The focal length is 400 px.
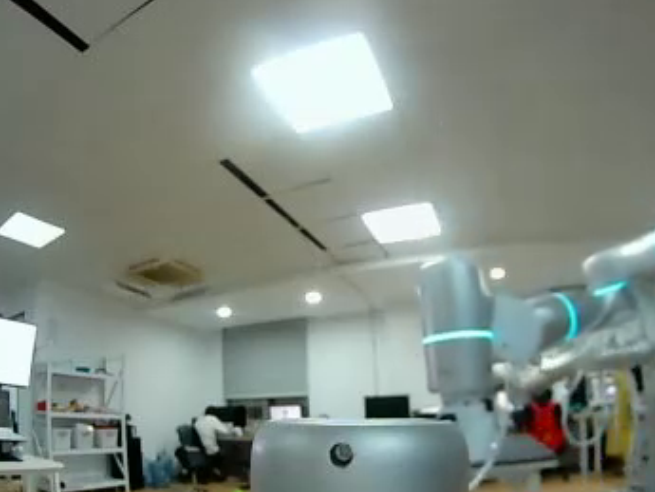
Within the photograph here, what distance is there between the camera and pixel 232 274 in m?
4.555

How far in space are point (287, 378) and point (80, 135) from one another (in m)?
4.153

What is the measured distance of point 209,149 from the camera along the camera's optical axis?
2.570 metres

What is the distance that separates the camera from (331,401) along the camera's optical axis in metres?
4.961

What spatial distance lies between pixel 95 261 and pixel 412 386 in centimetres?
402.1

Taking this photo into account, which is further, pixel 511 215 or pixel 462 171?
pixel 511 215

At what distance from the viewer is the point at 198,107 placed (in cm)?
221.0

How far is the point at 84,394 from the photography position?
4048 millimetres

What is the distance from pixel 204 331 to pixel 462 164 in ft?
15.249

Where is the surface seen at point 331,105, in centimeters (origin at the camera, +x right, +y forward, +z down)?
(0.8, 216.3, -79.3)

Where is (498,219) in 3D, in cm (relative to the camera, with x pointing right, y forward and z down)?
(154.1, 346.2, -29.3)

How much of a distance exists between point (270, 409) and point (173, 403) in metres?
1.400

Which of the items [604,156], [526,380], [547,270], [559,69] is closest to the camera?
[526,380]

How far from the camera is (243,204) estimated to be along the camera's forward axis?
3.236m

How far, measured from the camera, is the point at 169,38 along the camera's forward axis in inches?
67.77

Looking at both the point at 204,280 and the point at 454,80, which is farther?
the point at 204,280

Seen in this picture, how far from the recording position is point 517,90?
2.062m

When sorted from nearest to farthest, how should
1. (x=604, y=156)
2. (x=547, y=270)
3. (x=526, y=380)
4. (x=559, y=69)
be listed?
1. (x=526, y=380)
2. (x=559, y=69)
3. (x=604, y=156)
4. (x=547, y=270)

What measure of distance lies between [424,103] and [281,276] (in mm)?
2913

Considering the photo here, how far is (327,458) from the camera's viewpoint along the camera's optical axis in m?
0.067

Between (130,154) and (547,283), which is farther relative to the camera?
(547,283)

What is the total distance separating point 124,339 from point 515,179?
4.881 metres

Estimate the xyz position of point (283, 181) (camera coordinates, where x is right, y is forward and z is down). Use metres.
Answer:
(-0.326, 2.983, -0.489)
